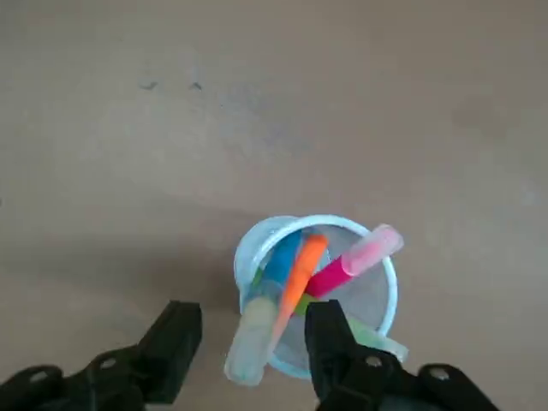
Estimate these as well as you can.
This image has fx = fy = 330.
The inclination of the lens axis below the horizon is 78 degrees.
